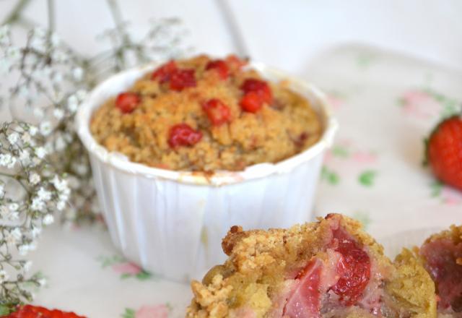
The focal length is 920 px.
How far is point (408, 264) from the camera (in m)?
0.222
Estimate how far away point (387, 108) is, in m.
0.355
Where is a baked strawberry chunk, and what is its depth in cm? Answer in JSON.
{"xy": [445, 271], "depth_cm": 22.4}
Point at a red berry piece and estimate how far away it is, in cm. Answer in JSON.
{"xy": [351, 269], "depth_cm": 20.9}
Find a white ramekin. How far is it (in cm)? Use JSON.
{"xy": [197, 199], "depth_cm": 24.4}
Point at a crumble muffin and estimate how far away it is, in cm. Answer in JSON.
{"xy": [205, 118], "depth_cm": 25.4}
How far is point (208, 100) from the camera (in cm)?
25.5
